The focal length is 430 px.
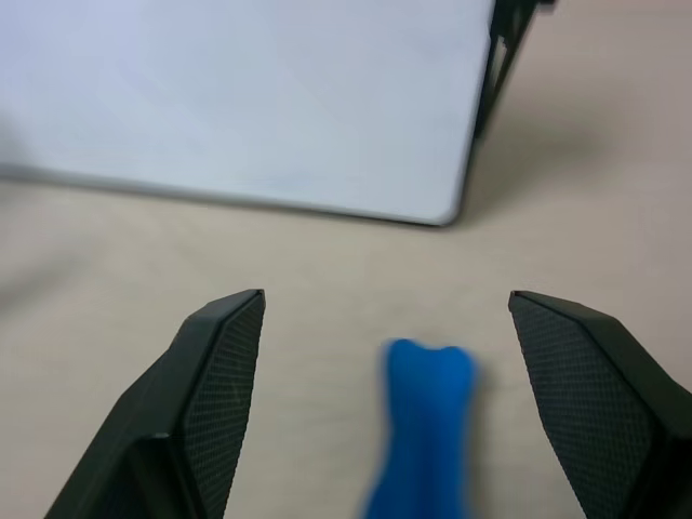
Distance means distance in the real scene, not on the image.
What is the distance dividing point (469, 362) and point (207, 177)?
16.1 cm

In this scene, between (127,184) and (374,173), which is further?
(127,184)

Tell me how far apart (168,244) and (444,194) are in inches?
5.71

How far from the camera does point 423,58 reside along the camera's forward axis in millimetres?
172

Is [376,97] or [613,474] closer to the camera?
[613,474]

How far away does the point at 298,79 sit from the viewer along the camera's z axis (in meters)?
0.187

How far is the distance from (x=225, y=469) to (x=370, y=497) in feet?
0.271

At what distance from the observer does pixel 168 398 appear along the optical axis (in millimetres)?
60

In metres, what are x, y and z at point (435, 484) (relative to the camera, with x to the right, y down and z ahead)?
(0.031, 0.074, 0.139)

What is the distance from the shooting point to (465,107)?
181mm

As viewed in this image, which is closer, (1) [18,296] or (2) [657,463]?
(2) [657,463]

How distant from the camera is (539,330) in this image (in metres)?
0.088

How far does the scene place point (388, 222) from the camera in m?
0.226

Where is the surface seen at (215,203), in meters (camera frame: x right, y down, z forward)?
(-0.071, -0.031, 0.242)

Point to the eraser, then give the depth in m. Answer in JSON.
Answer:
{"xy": [424, 434], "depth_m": 0.151}

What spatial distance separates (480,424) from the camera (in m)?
0.152

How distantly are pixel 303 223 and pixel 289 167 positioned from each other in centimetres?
3.2

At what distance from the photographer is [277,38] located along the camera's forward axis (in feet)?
0.586
